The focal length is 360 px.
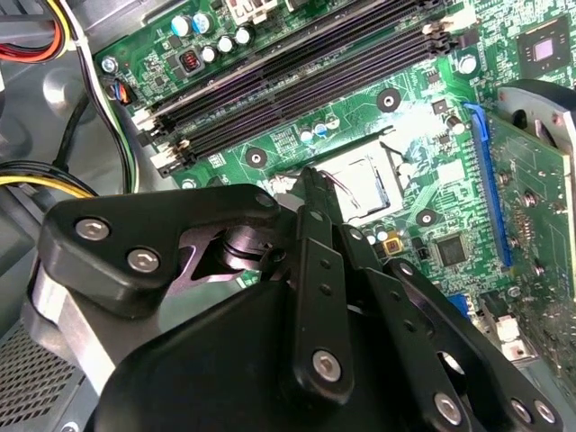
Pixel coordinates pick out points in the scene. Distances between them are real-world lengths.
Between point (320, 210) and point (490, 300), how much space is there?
0.17 metres

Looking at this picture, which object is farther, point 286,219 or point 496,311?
point 496,311

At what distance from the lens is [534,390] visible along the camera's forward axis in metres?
0.09

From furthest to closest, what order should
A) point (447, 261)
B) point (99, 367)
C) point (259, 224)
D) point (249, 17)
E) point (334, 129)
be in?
point (447, 261) > point (334, 129) > point (249, 17) > point (259, 224) > point (99, 367)

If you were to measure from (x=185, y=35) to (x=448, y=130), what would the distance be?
0.14 meters

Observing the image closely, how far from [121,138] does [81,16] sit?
0.06m

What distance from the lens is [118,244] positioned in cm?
7.3

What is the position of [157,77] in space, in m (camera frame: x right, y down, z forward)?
(-0.065, -0.068, 0.178)

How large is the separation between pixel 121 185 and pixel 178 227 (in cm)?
15.7

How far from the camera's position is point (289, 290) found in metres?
0.09

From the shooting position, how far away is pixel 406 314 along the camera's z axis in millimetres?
89

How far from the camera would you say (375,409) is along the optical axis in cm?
6.7

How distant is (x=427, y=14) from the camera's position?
158mm

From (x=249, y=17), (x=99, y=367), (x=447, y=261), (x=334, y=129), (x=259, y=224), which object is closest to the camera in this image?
(x=99, y=367)

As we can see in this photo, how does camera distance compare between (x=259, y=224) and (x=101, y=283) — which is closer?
(x=101, y=283)

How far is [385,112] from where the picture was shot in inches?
7.19

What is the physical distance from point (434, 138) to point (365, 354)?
0.470ft

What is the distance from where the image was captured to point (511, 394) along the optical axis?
8.2 centimetres

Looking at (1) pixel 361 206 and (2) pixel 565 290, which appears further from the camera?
(1) pixel 361 206

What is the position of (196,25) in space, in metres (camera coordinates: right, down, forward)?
(-0.040, -0.084, 0.158)

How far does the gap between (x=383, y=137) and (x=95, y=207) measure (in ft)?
0.49

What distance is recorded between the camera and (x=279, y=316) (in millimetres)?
79

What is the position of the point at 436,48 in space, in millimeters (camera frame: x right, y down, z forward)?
(66, -74, 157)
